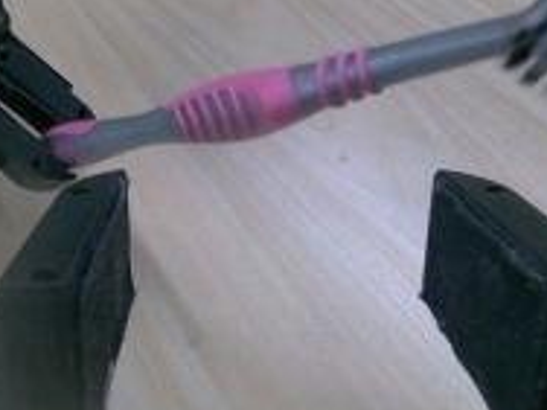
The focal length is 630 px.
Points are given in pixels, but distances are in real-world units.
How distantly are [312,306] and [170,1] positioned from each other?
0.595 feet

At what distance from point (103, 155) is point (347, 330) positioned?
98 millimetres

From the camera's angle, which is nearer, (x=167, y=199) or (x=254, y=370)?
(x=254, y=370)

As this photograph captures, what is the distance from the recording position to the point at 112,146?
15.7 cm

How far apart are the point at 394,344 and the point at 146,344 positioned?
0.283ft

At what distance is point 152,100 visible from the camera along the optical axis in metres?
0.284

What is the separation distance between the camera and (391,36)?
26.2 cm

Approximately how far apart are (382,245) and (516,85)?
0.256 ft

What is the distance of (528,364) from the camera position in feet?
0.259

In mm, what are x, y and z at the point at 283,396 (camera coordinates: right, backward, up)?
(3, -204, -61)

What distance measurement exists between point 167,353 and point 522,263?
0.164m

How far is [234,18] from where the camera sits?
294 millimetres

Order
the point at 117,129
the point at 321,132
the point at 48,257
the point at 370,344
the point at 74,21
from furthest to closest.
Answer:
the point at 74,21, the point at 321,132, the point at 370,344, the point at 117,129, the point at 48,257

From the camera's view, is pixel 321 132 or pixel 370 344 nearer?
pixel 370 344

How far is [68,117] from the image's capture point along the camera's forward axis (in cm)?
17.8

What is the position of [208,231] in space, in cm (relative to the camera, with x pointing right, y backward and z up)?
(-2.6, -24.2, -1.0)

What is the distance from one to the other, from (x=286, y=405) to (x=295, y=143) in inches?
3.91

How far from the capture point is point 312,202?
23.5cm

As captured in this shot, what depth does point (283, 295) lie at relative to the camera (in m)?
0.220

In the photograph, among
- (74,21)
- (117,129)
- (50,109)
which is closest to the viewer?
(117,129)

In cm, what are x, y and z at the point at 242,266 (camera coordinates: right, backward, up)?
(-1.2, -23.0, -2.2)

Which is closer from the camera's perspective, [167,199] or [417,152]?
[417,152]

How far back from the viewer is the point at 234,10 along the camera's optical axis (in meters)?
0.297
